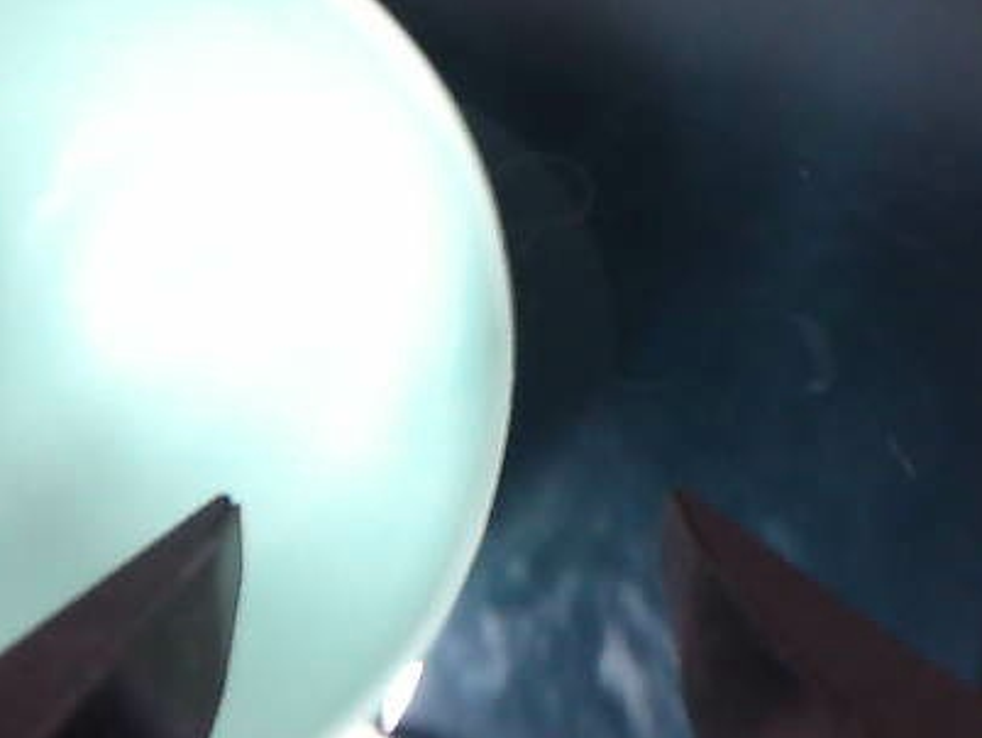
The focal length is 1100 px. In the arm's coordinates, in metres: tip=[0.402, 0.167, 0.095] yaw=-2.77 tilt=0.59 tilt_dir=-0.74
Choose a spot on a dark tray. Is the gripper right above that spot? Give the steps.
Dark tray: at (843, 133)
Where the gripper would land: (458, 529)
Error right in the image ~ 0.046 m
Error up in the image ~ 0.058 m
Image right, in the arm's axes = (cos(yaw), sin(yaw)) = (cos(-2.77), sin(-2.77)) = (-0.932, -0.363)
Image up, in the arm's axes = (-sin(yaw), cos(yaw)) = (0.363, -0.932)
Move = error right * image right + error up * image up = 0.046 * (-0.932, -0.363) + 0.058 * (0.363, -0.932) = (-0.022, -0.071) m
New position = tip + move = (0.402, 0.167) + (-0.022, -0.071) = (0.380, 0.096) m
Distance to move = sqrt((-0.022)**2 + (-0.071)**2) = 0.074 m
Lined up (within 0.02 m)? 0.074 >= 0.02, so no
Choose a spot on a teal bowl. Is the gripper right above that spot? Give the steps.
Teal bowl: at (76, 221)
Where the gripper would land: (458, 529)
Error right in the image ~ -0.082 m
Error up in the image ~ 0.047 m
Image right, in the arm's axes = (cos(yaw), sin(yaw)) = (cos(-2.77), sin(-2.77)) = (-0.932, -0.363)
Image up, in the arm's axes = (-sin(yaw), cos(yaw)) = (0.363, -0.932)
Move = error right * image right + error up * image up = -0.082 * (-0.932, -0.363) + 0.047 * (0.363, -0.932) = (0.093, -0.014) m
New position = tip + move = (0.402, 0.167) + (0.093, -0.014) = (0.495, 0.153) m
Distance to move = sqrt(0.093**2 + (-0.014)**2) = 0.094 m
Lined up (within 0.02 m)? 0.094 >= 0.02, so no
